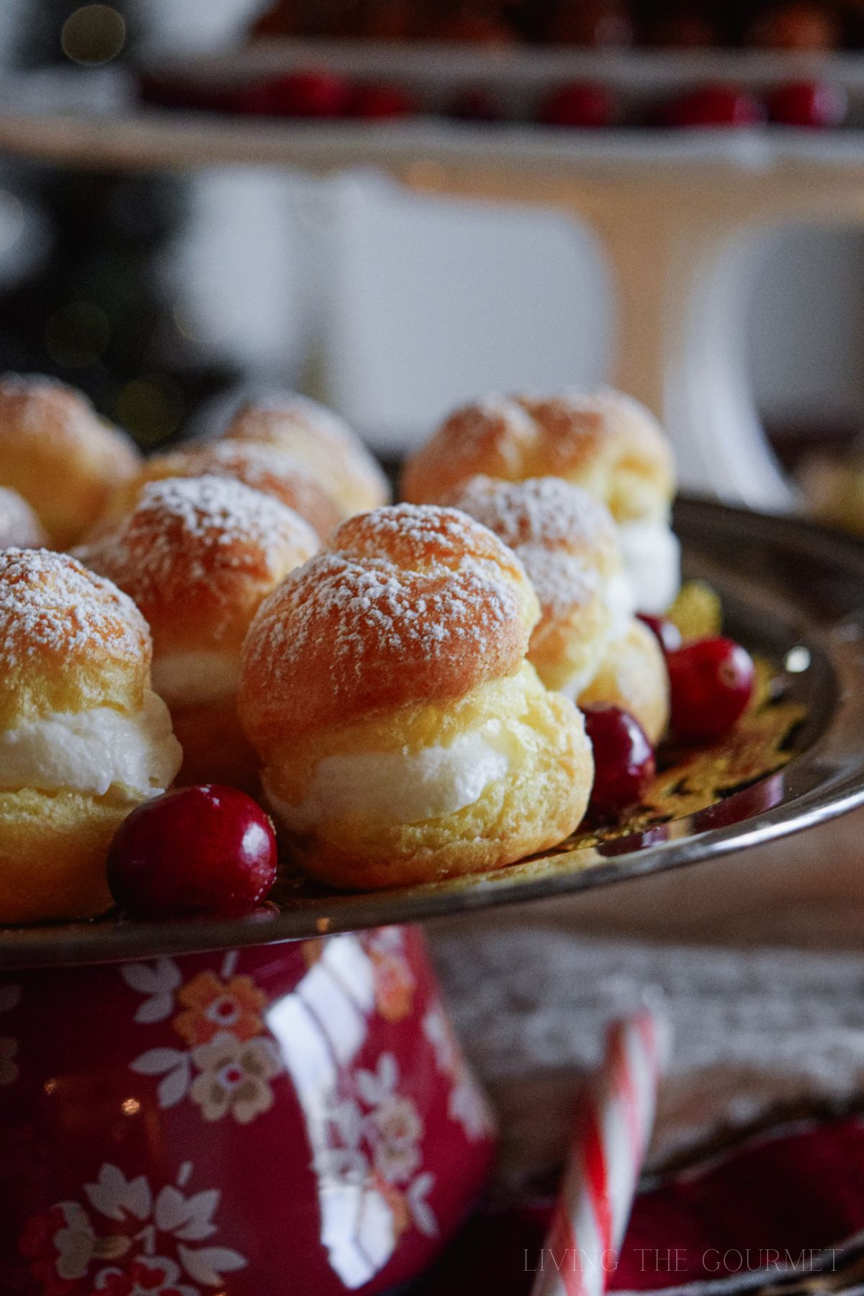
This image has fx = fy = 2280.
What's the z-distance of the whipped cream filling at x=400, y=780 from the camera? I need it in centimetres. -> 27.9
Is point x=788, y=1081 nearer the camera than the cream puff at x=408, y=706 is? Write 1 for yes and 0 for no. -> 0
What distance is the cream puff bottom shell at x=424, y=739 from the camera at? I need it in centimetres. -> 28.1
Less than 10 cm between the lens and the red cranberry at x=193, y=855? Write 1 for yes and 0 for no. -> 0
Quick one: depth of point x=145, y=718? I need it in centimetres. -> 29.0
